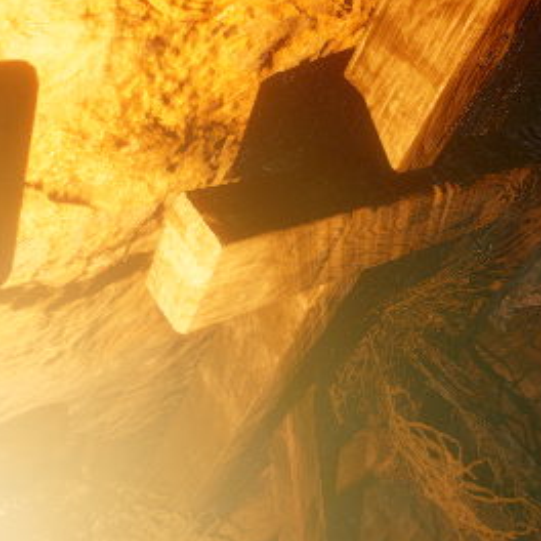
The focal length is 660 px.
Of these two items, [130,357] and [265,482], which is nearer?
[130,357]

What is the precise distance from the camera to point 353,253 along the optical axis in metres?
1.60

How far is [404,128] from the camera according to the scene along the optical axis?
149 centimetres

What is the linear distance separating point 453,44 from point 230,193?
570 mm

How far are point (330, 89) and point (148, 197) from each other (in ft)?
2.02

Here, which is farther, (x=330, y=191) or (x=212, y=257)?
(x=330, y=191)

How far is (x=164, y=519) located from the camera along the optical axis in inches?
111

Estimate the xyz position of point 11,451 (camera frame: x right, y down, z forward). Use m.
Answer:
(-0.92, 0.64, 2.49)

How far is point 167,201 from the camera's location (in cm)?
175

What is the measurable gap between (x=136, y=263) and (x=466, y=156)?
0.98m

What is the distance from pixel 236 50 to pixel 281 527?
2474 millimetres

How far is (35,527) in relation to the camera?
2722 mm

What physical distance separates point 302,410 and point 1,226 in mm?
1896

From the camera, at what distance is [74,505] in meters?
2.77

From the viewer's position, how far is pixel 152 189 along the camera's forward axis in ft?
5.44

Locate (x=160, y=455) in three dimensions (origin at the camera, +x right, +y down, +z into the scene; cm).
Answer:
(-46, 78, 290)

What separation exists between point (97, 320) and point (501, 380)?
115 inches

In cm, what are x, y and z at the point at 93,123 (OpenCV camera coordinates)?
(-35, -30, 133)

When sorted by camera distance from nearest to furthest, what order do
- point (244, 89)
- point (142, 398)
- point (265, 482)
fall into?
point (244, 89) < point (142, 398) < point (265, 482)

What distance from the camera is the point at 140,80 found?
1.32 metres

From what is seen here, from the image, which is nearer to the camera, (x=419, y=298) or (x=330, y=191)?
(x=330, y=191)

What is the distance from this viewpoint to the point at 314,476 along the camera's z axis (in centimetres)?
311

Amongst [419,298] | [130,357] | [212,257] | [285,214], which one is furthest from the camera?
[419,298]
